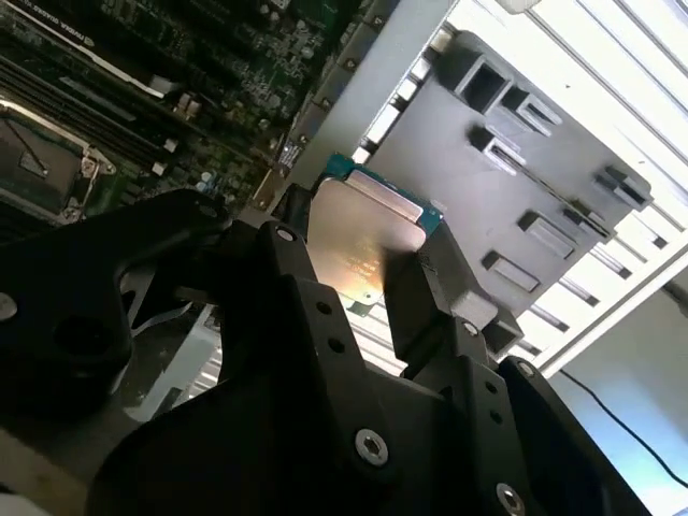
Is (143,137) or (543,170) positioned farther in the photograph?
(543,170)

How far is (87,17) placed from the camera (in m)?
0.271

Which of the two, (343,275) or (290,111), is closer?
(343,275)

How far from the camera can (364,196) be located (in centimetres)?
13.6

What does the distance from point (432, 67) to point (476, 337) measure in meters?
0.255

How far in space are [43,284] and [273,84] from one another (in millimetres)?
261

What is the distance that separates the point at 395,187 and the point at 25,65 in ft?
0.955

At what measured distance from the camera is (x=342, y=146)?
0.167m

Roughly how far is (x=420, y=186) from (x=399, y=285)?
21.8 cm

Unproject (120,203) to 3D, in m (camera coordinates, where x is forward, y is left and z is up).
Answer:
(0.328, 0.173, 0.042)

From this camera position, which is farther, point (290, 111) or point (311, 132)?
point (290, 111)

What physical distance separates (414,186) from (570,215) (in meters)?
0.138

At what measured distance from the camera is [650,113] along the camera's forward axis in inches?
13.33

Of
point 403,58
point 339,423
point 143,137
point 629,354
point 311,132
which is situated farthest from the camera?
point 629,354

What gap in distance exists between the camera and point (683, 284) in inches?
21.70

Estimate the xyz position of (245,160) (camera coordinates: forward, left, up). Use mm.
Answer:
(321, 74, 73)

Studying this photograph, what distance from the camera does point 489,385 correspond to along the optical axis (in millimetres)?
94

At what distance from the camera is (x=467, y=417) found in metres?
0.081

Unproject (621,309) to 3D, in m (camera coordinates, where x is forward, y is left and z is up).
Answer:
(0.430, -0.284, -0.053)

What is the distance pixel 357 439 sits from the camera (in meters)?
0.061

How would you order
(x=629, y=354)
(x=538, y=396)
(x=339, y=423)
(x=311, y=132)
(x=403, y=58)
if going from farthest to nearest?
(x=629, y=354) > (x=311, y=132) > (x=403, y=58) > (x=538, y=396) > (x=339, y=423)

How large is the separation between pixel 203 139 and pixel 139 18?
0.275 ft

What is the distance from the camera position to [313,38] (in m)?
0.281
